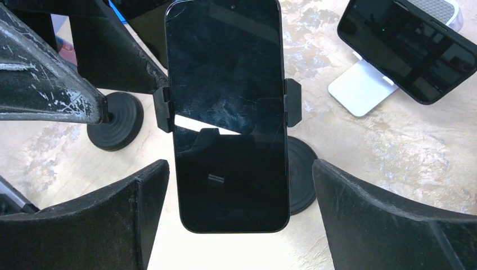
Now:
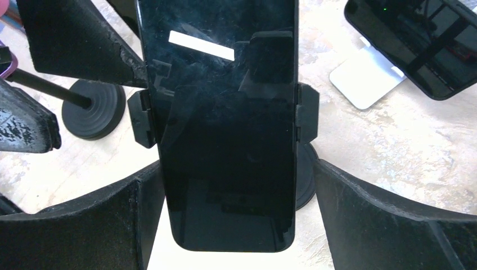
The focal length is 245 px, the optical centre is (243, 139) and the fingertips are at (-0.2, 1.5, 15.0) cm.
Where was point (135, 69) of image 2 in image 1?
[158, 79]
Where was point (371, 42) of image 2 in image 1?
[363, 56]
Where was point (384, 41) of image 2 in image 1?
[378, 57]
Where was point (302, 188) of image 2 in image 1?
[303, 191]
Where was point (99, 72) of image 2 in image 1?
[129, 83]
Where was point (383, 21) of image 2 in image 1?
[383, 40]
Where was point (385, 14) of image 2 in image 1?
[384, 34]
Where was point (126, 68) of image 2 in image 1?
[151, 79]
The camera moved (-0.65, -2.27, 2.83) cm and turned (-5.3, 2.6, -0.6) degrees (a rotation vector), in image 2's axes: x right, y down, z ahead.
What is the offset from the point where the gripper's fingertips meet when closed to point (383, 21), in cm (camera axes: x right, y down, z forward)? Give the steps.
In image 1: (383, 40)
Lens distortion: small
With the camera's turn undone = (383, 40) rotated by (5.3, -2.6, 0.6) degrees = (375, 17)
Parallax in x = 375 - 383 = -8 px, too small to triangulate
Depth ≈ 25.6 cm
Right of the camera ≈ 14.9 cm
Down from the camera ≈ -12.5 cm
From the fingertips = (right, down, depth) - fingertips = (14.9, -12.5, 25.6) - (-0.2, 1.5, 15.0) = (15.1, -14.0, 10.6) cm
Between the fingers? no
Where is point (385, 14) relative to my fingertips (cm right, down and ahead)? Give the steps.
In image 1: (384, 34)
Lens distortion: small
With the camera's turn undone = (384, 34) rotated by (5.3, -2.6, 0.6) degrees = (377, 11)
Parallax in x = 377 - 385 = -8 px, too small to triangulate
Depth ≈ 25.2 cm
Right of the camera ≈ 14.8 cm
Down from the camera ≈ -13.0 cm
From the fingertips = (right, down, depth) - fingertips = (14.8, -13.0, 25.2) - (-0.2, 1.5, 15.0) = (15.0, -14.5, 10.2) cm
Between the fingers? no
